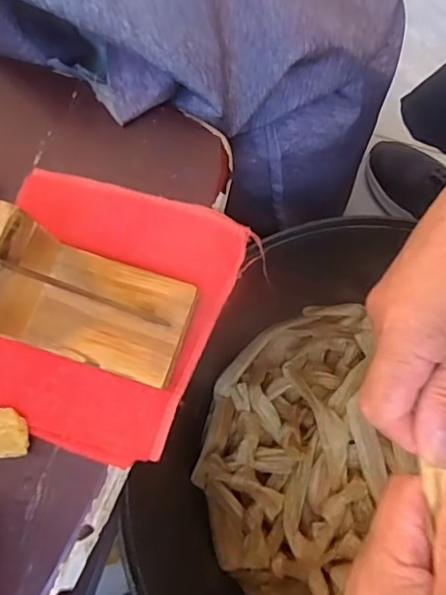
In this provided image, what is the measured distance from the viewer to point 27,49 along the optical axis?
391 millimetres

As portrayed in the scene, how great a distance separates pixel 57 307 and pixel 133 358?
56 millimetres

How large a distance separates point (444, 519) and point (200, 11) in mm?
319

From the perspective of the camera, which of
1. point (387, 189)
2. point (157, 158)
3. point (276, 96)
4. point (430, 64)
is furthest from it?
point (430, 64)

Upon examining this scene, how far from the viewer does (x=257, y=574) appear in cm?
52.4

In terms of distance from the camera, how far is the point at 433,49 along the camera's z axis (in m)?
0.850

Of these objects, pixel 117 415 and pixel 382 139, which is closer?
pixel 117 415

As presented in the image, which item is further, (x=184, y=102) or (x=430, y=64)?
(x=430, y=64)

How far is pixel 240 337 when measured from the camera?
59.5 centimetres

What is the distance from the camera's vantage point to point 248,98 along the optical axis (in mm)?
401

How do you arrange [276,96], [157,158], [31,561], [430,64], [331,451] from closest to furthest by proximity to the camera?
1. [31,561]
2. [157,158]
3. [276,96]
4. [331,451]
5. [430,64]

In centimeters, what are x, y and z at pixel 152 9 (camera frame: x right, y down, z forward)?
(-4.4, -18.2, 32.9)

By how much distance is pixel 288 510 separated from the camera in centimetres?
52.1

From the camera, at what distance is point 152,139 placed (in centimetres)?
37.3

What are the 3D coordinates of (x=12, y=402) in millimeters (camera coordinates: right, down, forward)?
(-117, 56, 337)

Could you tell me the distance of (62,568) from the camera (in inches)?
12.88

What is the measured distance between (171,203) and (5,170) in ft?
0.409

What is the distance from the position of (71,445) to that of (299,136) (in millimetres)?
282

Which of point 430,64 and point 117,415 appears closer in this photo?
point 117,415

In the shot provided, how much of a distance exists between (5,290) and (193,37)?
0.631ft

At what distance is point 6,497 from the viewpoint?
33.7cm

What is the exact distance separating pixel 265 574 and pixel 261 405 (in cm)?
13.8

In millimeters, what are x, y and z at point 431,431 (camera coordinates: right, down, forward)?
(98, 60, 263)
